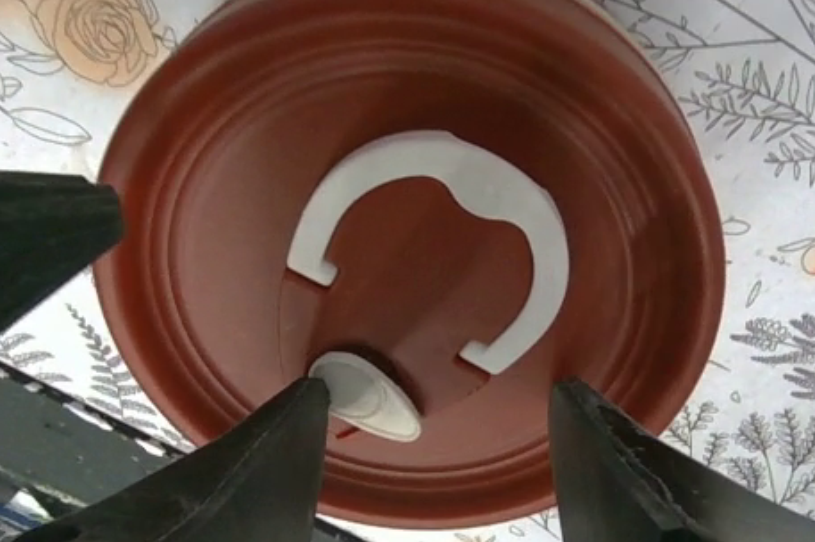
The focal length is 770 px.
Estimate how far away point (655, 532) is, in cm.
7.6
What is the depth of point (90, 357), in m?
0.24
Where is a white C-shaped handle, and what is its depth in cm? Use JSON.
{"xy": [491, 189], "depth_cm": 12.5}
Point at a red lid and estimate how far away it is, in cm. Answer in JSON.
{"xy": [407, 34], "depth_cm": 11.7}
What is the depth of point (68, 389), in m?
0.24
